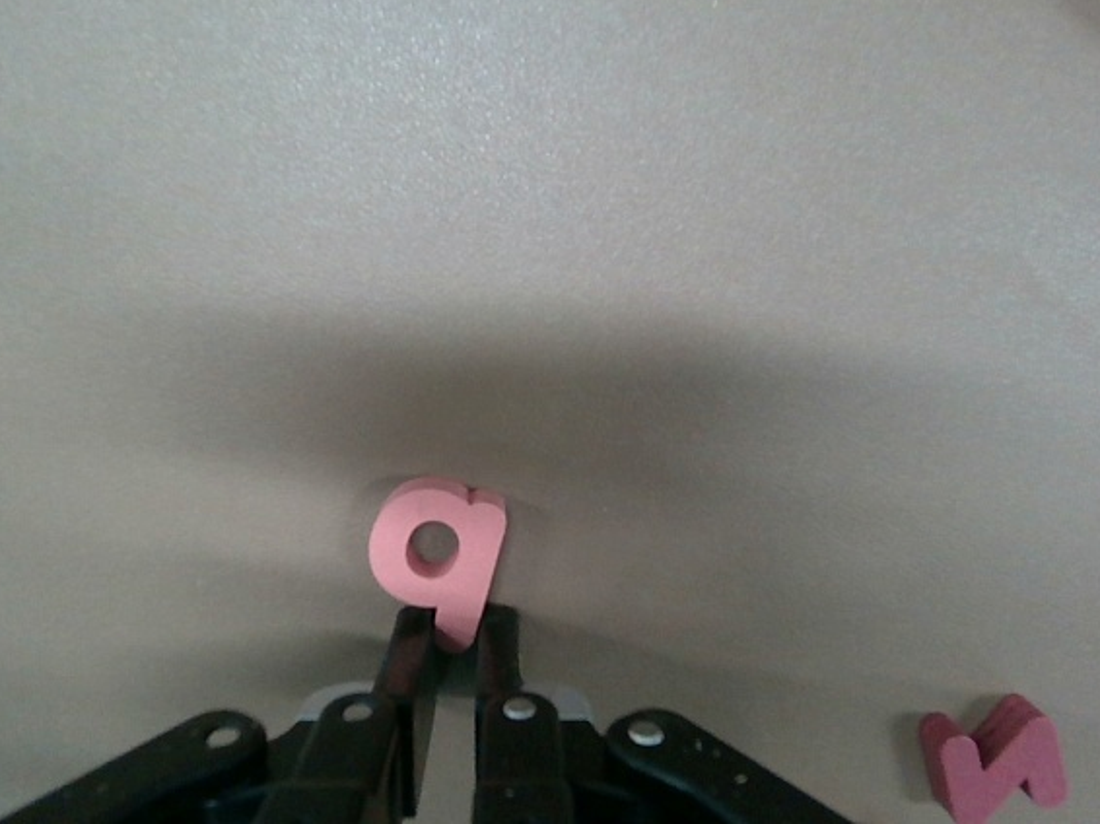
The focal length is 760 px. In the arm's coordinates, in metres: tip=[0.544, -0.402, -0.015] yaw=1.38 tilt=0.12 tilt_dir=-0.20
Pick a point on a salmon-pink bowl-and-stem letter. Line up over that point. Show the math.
Salmon-pink bowl-and-stem letter: pixel (436, 554)
Spot straight below the gripper: (456, 650)
Gap right in the image ≈ -0.002 m
Gap up in the image ≈ 0.026 m
Image right, in the arm's axes = (cos(yaw), sin(yaw)) = (cos(1.38), sin(1.38)) = (0.190, 0.982)
Image up, in the arm's axes = (-sin(yaw), cos(yaw)) = (-0.982, 0.190)
Move = gap right × image right + gap up × image up = -0.002 × (0.190, 0.982) + 0.026 × (-0.982, 0.190) = (-0.026, 0.003) m
New position = tip + move = (0.544, -0.402) + (-0.026, 0.003) = (0.518, -0.399) m
Distance to move = √((-0.026)² + 0.003²) = 0.026 m
Lined up already (within 0.02 m)? 0.026 ≥ 0.02, so no
